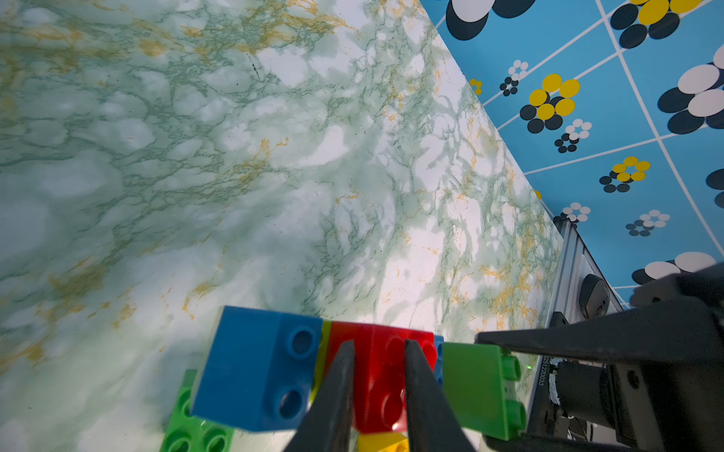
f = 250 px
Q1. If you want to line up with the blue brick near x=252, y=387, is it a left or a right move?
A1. That's left.

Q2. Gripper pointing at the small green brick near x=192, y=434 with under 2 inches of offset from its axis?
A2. Nope

